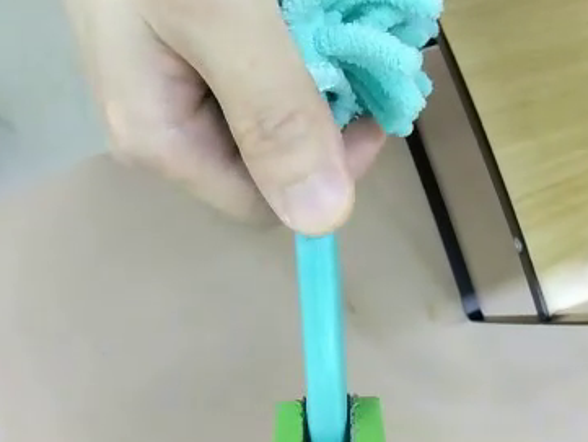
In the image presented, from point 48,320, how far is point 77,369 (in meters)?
0.04

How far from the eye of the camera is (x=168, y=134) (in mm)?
141

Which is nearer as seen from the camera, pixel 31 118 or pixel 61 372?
pixel 61 372

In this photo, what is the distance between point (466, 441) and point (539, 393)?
6.5cm

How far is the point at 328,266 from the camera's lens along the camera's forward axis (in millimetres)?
134

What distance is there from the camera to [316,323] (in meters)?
0.13

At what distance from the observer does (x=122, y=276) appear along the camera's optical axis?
43.2cm

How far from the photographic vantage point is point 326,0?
136 mm

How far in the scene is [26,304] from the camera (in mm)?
434

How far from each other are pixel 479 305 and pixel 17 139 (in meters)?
1.39

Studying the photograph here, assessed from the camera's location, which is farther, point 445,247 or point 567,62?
point 445,247

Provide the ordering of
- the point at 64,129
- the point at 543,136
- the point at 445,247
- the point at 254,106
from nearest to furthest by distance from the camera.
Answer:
the point at 254,106 → the point at 543,136 → the point at 445,247 → the point at 64,129

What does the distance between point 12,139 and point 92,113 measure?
241 millimetres

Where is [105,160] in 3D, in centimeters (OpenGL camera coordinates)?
(-14.8, 4.9, -44.8)

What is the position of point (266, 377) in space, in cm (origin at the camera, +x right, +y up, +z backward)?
(-2.0, -11.1, -41.2)

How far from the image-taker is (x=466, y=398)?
40.0 centimetres

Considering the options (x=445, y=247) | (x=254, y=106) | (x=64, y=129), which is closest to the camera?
(x=254, y=106)

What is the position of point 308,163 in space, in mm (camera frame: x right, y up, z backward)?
(3, 12, -126)

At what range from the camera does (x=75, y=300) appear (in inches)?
16.99

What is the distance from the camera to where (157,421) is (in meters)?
0.41

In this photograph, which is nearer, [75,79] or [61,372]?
[61,372]

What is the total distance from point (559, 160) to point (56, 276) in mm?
364

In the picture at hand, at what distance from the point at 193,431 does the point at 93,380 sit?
8.6 centimetres
